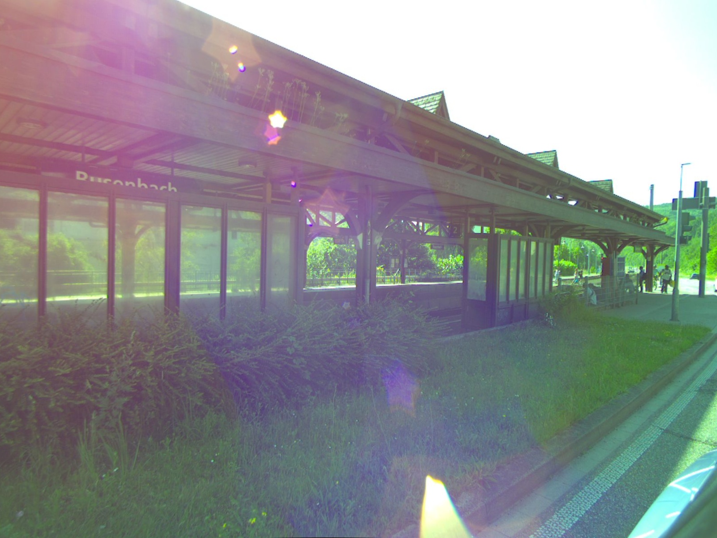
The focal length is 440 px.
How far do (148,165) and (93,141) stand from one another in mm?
1297

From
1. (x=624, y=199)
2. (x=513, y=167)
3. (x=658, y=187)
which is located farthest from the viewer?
(x=658, y=187)

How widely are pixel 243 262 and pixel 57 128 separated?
2390 mm

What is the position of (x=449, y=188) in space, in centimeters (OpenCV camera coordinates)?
(161, -139, 804)

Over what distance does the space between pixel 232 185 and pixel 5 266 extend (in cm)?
478

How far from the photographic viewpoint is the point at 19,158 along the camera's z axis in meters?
5.87

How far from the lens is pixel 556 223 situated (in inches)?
645

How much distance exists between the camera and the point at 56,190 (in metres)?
3.91

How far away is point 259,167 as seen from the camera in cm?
642

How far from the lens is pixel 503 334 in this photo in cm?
887

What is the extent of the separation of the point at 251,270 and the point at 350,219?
377 cm

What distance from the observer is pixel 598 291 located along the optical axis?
16318 mm

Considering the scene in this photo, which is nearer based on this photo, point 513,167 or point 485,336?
point 485,336

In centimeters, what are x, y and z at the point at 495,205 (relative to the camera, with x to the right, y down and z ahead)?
(325, -146, 1084)

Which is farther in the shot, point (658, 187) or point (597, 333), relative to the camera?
point (658, 187)

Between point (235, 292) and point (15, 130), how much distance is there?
2.90 m

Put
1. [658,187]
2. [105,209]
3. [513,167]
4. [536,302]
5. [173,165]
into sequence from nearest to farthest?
[105,209] → [173,165] → [536,302] → [513,167] → [658,187]

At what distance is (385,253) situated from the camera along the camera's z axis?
1620 inches

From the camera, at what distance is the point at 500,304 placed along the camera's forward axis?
1093cm

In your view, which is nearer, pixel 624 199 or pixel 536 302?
pixel 536 302

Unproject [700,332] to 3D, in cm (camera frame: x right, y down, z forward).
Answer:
(719, 130, 996)

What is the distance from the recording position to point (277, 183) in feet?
24.8

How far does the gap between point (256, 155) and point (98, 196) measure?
2047 mm
